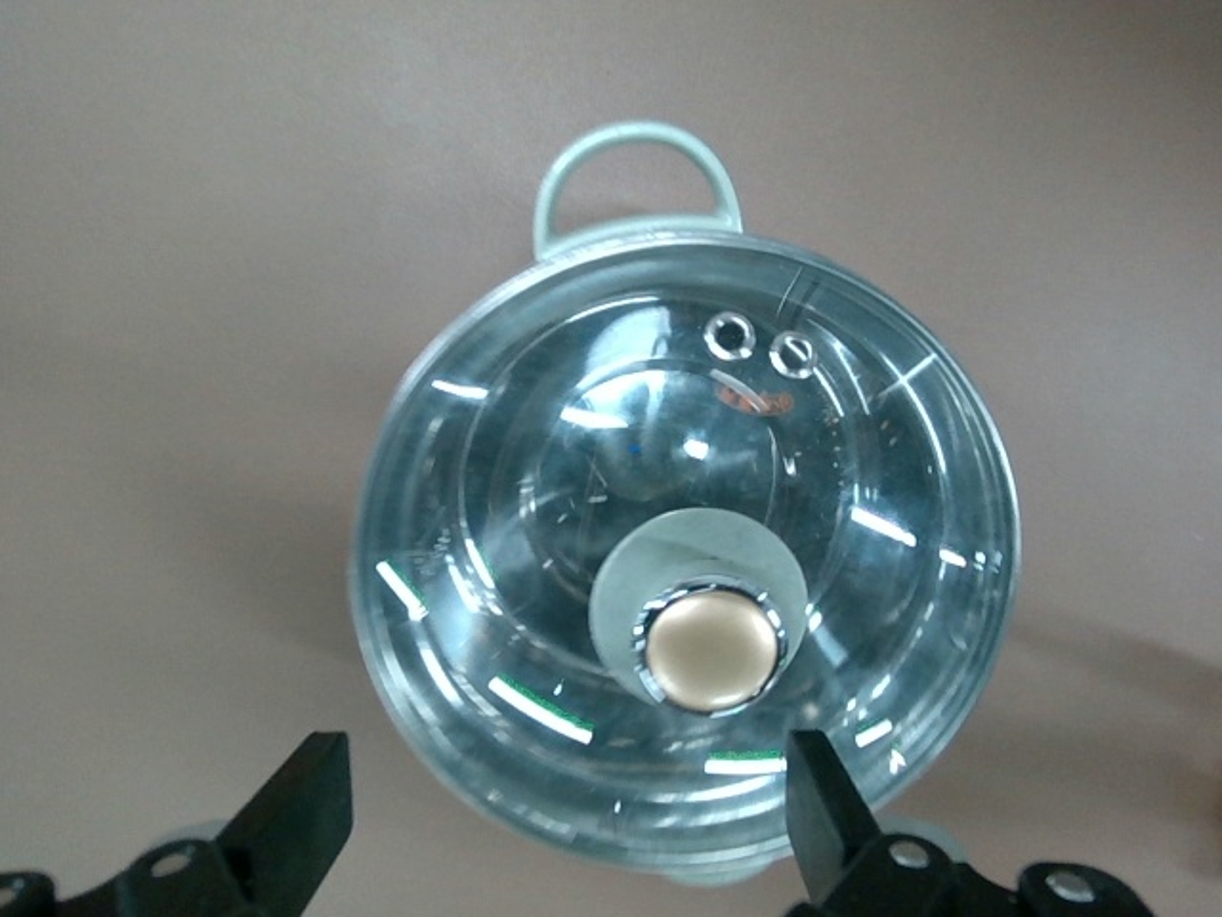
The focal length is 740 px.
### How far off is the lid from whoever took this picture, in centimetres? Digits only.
24.4

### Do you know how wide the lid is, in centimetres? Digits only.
25.2

